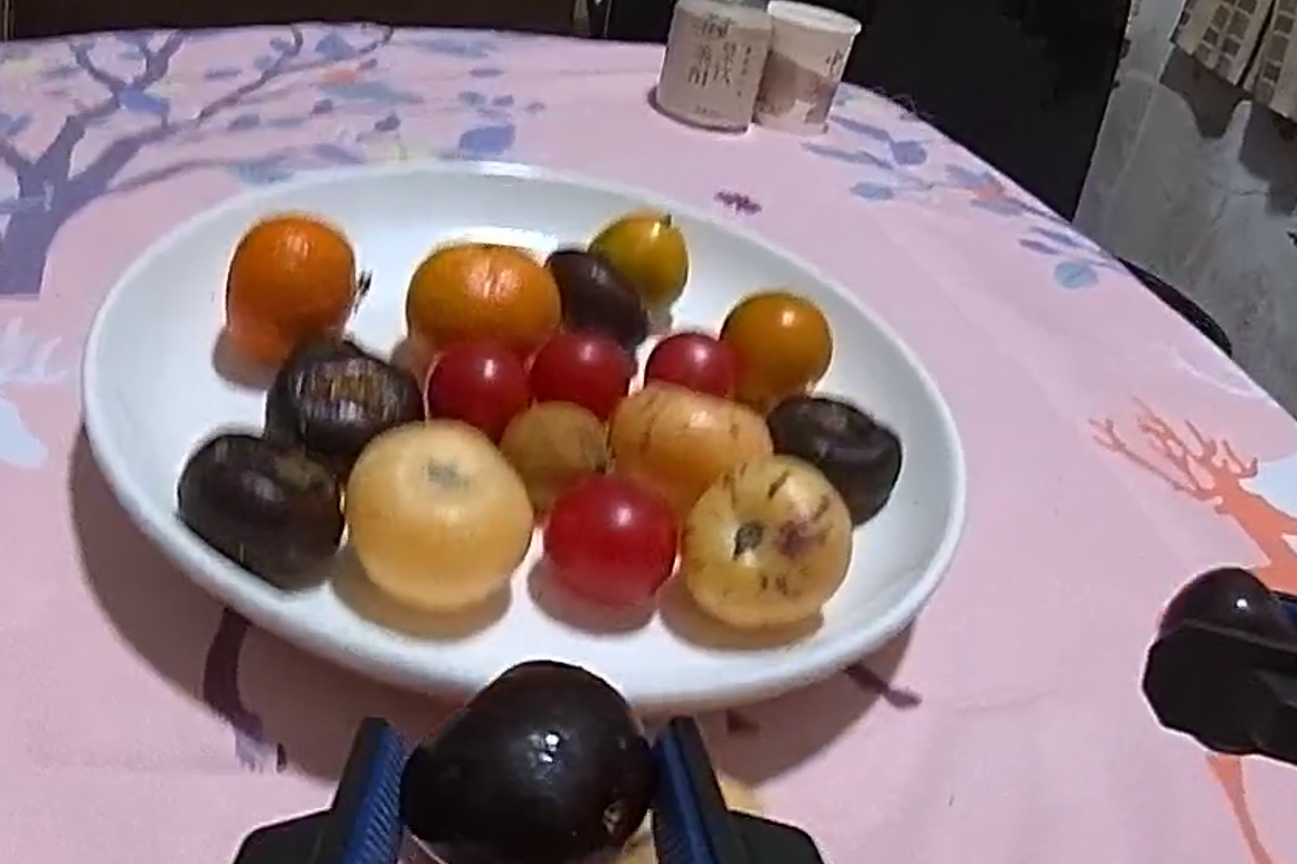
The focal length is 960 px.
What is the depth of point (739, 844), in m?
0.094
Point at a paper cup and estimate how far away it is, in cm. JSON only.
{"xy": [810, 41], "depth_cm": 55.7}
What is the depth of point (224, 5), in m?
1.173
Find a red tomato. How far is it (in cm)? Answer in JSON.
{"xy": [612, 531], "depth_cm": 22.1}
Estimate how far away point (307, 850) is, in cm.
9.4
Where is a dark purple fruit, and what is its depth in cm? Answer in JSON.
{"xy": [525, 796], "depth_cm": 11.0}
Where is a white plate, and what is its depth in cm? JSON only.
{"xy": [146, 411], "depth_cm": 24.5}
